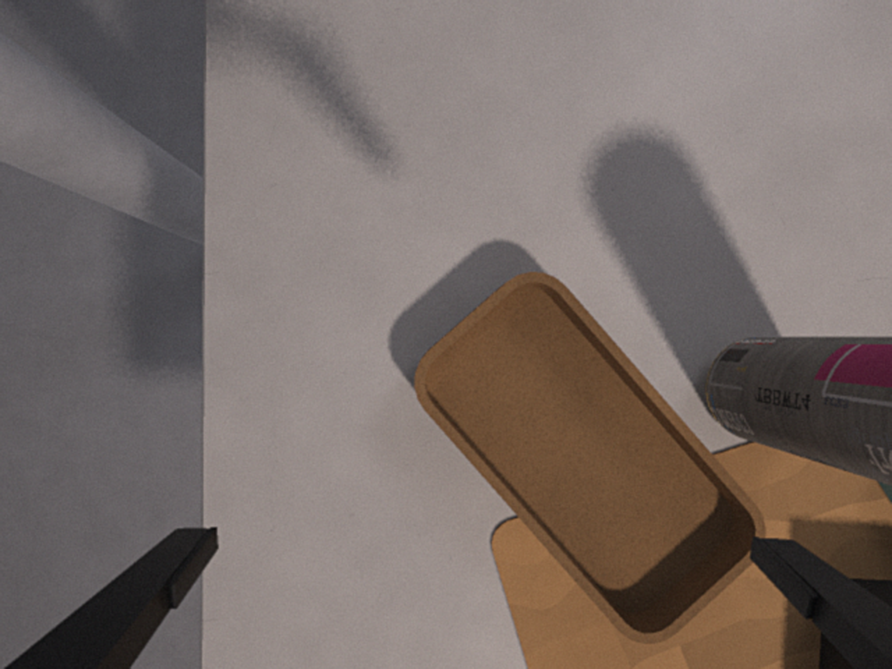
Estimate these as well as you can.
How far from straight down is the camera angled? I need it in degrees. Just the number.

2

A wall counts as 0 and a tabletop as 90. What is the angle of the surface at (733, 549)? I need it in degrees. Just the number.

0

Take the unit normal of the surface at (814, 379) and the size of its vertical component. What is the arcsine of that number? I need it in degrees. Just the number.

0

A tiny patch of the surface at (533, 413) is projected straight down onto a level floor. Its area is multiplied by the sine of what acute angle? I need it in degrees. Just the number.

90

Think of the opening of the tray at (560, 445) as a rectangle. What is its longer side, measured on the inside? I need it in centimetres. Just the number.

16.6

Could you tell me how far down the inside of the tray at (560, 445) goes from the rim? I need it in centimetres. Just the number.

1.8

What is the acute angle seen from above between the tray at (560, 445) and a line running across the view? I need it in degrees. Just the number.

49

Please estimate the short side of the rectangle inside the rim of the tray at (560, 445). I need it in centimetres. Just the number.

7.8

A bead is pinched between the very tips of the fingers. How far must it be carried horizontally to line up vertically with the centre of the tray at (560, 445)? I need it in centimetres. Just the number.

6.7

